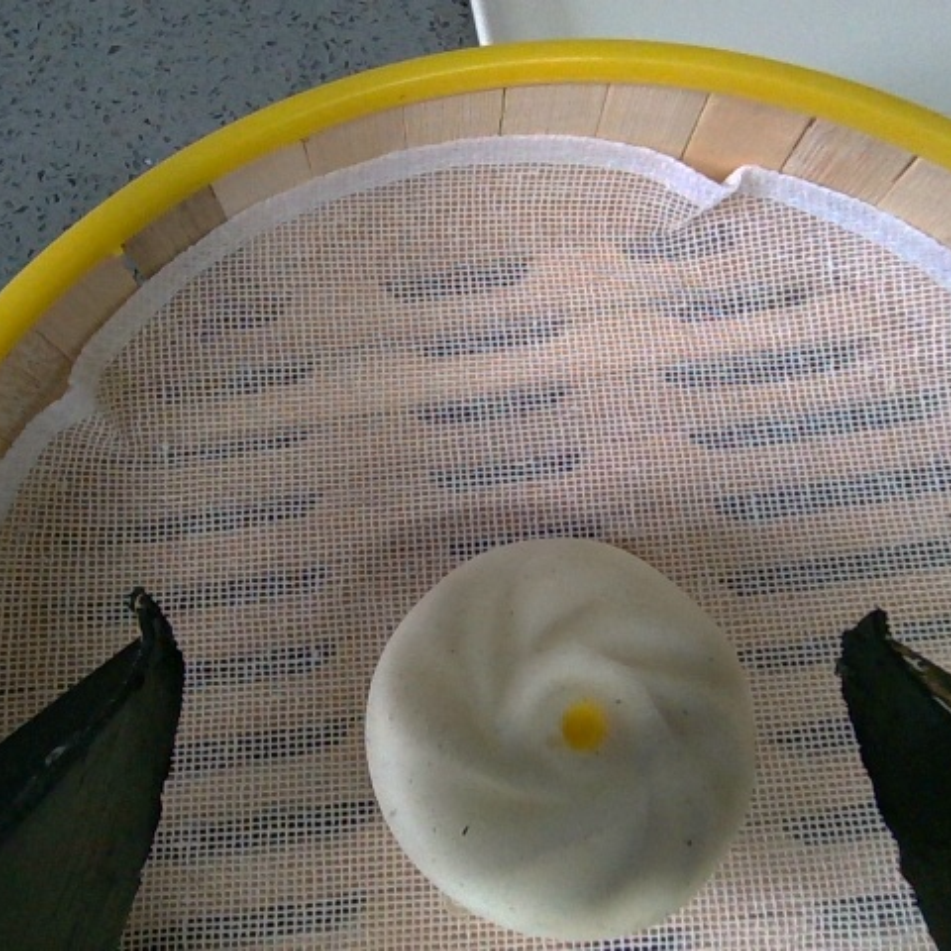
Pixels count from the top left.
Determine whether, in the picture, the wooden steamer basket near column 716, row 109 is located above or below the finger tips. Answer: above
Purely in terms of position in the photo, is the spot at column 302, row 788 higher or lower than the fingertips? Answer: lower
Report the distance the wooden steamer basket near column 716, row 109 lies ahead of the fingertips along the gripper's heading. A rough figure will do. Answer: about 7 cm
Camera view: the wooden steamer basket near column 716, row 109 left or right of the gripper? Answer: right
